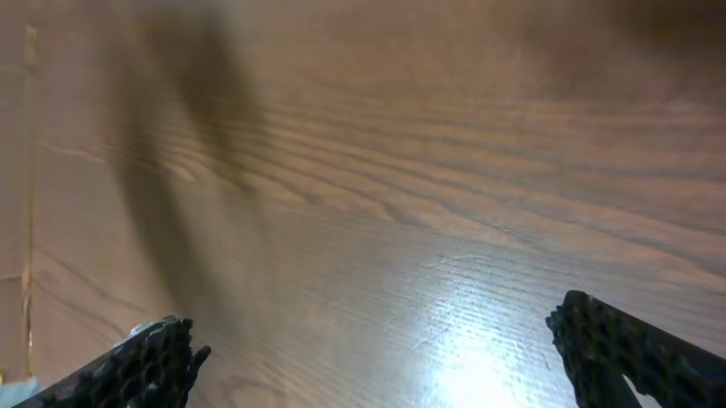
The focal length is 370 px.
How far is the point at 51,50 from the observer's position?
61.2 centimetres

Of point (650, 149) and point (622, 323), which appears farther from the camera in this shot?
point (650, 149)

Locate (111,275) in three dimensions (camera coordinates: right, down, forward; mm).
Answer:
(-355, 106, 523)

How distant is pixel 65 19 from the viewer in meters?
0.58

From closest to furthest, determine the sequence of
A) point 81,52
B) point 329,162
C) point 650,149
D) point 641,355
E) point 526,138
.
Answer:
1. point 641,355
2. point 650,149
3. point 526,138
4. point 329,162
5. point 81,52

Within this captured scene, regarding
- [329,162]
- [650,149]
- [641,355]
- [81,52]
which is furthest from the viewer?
[81,52]

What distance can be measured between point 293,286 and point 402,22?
235mm

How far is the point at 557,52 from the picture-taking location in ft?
0.70

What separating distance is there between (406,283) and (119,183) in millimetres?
439

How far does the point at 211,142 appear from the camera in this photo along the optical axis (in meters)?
0.39

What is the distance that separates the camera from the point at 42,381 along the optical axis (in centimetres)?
69.3

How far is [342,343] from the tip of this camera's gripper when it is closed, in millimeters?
226

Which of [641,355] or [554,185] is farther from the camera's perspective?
[554,185]

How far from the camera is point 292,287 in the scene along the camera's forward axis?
1.092ft

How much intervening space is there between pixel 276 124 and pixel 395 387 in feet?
0.80

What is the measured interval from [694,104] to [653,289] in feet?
0.31

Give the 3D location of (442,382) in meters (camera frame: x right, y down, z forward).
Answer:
(0.059, 0.127, 0.257)

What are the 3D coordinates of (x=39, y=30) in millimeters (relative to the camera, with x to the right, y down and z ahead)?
(-562, -302, 641)

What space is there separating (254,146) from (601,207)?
0.932ft

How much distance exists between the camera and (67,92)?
22.97 inches

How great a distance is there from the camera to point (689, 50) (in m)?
0.18

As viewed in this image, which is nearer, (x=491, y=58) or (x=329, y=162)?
(x=491, y=58)

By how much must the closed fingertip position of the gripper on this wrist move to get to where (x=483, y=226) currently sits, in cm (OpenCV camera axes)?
(8.1, -1.9, 14.4)

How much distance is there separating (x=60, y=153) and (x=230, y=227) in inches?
17.64

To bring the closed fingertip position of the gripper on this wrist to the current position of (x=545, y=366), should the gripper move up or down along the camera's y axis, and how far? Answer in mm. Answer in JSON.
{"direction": "down", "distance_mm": 65}

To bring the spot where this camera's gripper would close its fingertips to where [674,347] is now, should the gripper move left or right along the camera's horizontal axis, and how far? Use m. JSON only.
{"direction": "right", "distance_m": 0.058}

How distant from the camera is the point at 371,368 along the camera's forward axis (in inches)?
11.39
